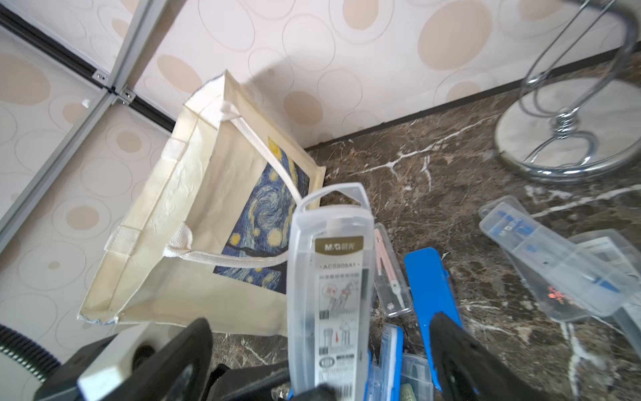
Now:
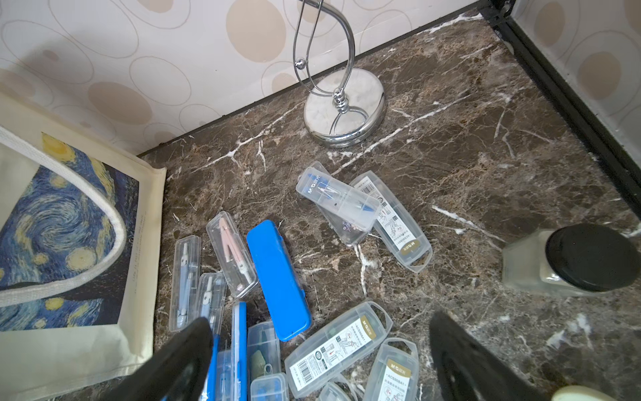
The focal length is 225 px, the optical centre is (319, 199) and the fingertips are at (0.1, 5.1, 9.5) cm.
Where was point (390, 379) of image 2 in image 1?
out of view
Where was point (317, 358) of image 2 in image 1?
out of view
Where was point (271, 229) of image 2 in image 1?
[437, 260]
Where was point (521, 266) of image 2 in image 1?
out of view
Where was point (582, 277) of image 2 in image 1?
out of view
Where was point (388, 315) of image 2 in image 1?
out of view
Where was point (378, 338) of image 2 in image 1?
out of view
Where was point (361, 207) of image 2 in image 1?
[595, 280]
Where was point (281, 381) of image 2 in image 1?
out of view
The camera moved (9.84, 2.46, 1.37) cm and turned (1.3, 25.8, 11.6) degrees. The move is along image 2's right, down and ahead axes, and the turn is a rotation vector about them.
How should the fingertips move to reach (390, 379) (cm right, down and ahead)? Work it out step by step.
In image 1: out of view, so can't triangulate
Depth ≈ 23.6 cm
Right of the camera ≈ 7.5 cm
Down from the camera ≈ 17.7 cm
Offset = (right, down, depth) − fingertips = (7.5, 17.7, 23.6) − (0.1, 5.1, 9.5) = (7.4, 12.6, 14.1) cm
Would closing now pinch that exact spot? no
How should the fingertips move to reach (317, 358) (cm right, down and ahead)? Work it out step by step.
In image 1: out of view, so can't triangulate
Depth ≈ 26.3 cm
Right of the camera ≈ -0.1 cm
Down from the camera ≈ 17.4 cm
Offset = (right, down, depth) − fingertips = (-0.1, 17.4, 26.3) − (0.1, 5.1, 9.5) = (-0.2, 12.3, 16.8) cm
Would closing now pinch that exact spot? no
